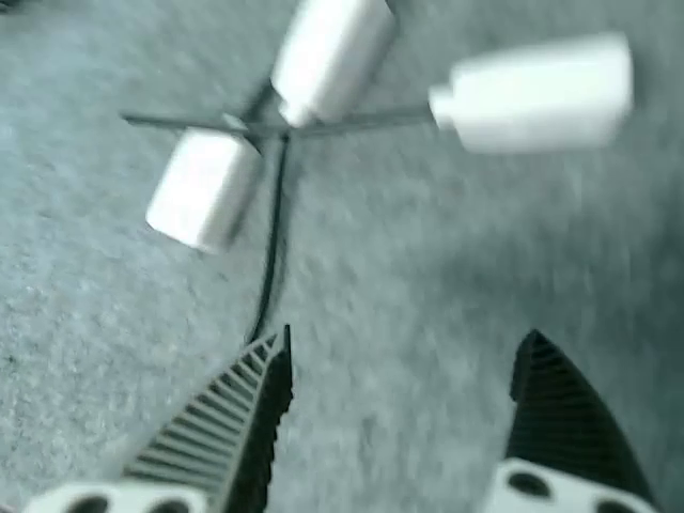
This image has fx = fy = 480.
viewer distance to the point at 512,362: 0.166 m
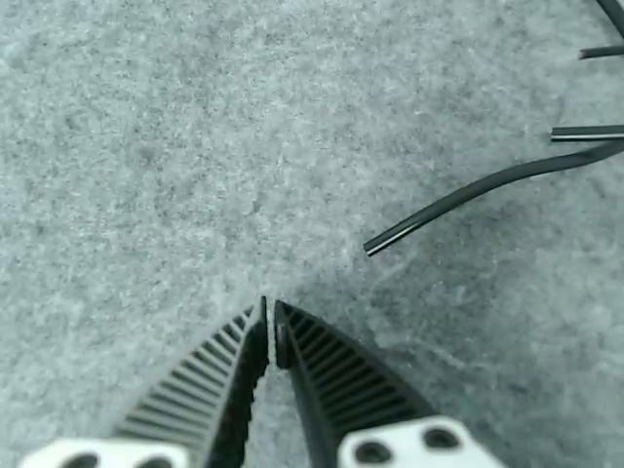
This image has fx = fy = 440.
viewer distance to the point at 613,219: 0.161 m
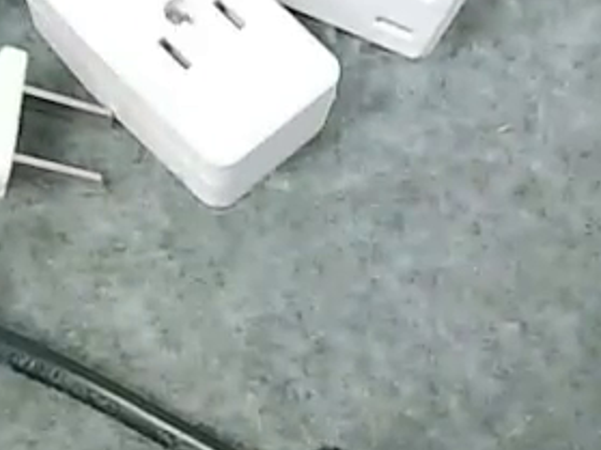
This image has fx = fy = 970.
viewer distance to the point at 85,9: 0.169 m
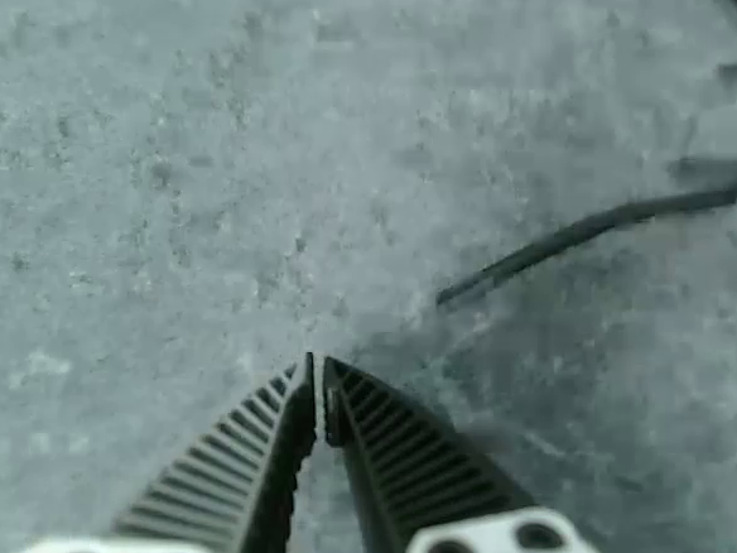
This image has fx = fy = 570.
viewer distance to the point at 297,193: 0.174 m
